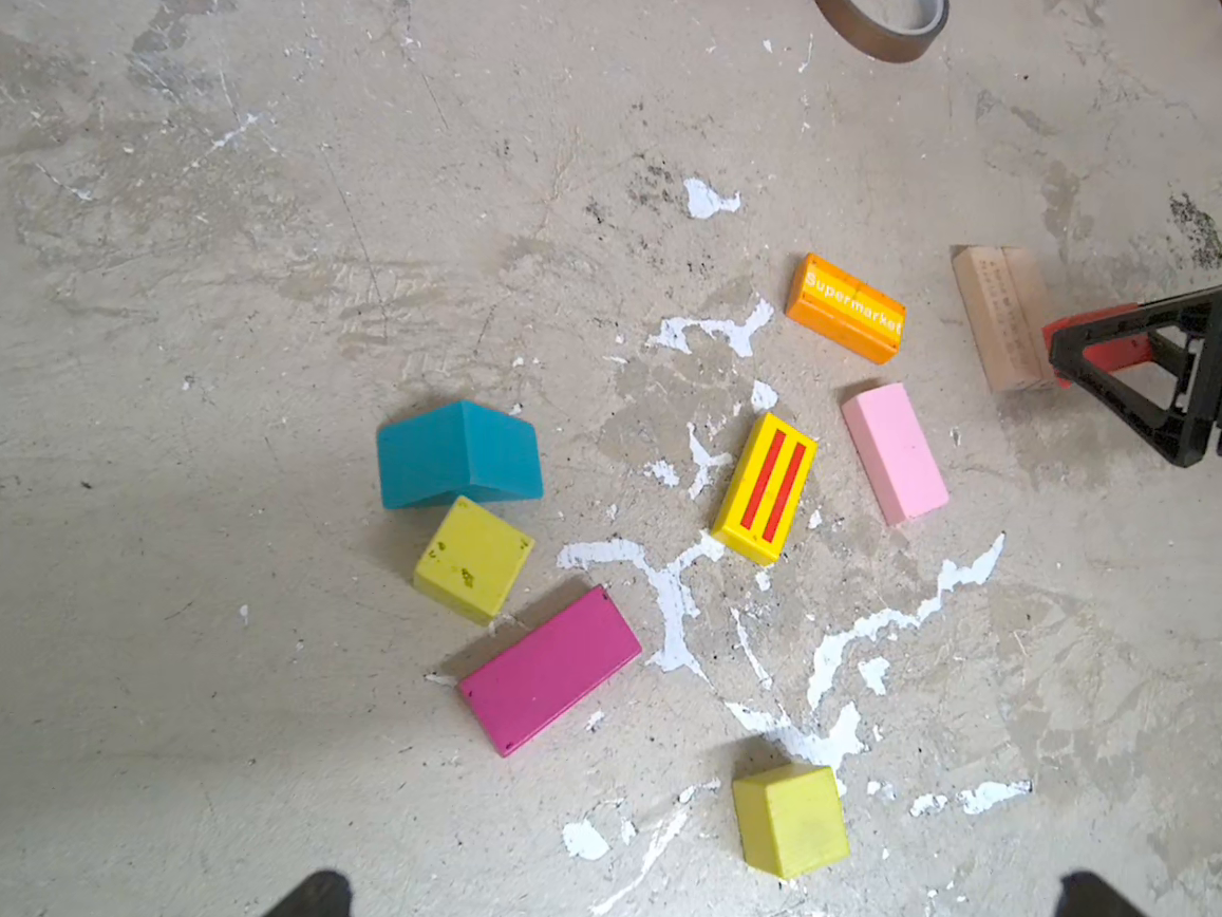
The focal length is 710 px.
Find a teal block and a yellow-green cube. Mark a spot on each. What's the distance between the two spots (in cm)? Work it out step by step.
Teal block: at (464, 449), depth ~ 24.7 cm
Yellow-green cube: at (787, 801), depth ~ 25.8 cm
Gap across the image ~ 16.4 cm
Depth gap = 25.8 - 24.7 = 1.1 cm
Total distance = sqrt(gap across the image**2 + depth gap**2) = sqrt(16.4**2 + 1.1**2) = 16.4 cm
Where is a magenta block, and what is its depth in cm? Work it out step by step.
Position in the image: (583, 647)
Edges: (479, 722), (623, 620)
Size in the image = sqrt((623 - 479)**2 + (722 - 620)**2) = 176 px
Actual size ~ 6.0 cm
Distance = focal length * actual size / size in the image = 710 * 6.0 / 176 = 24.2 cm
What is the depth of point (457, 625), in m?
0.260
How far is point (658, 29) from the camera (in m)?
0.366
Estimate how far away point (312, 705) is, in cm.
23.6
